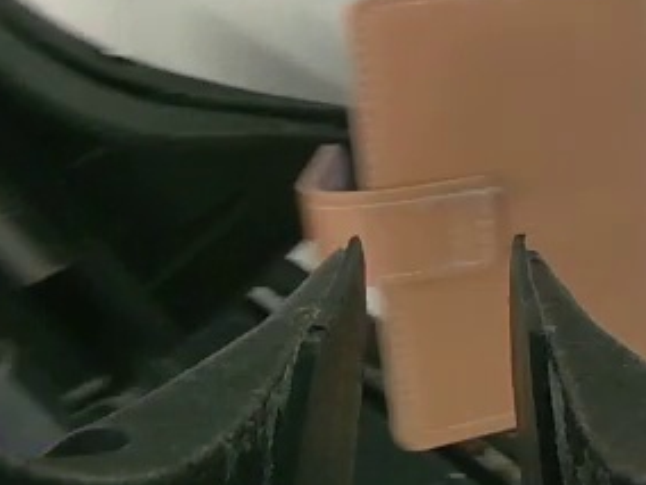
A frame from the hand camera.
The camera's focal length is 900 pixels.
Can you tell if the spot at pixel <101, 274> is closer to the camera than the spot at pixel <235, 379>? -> No
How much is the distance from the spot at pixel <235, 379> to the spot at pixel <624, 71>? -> 13.4 centimeters
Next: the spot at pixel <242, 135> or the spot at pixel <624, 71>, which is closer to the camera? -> The spot at pixel <624, 71>
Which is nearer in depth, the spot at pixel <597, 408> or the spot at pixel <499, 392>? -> The spot at pixel <597, 408>
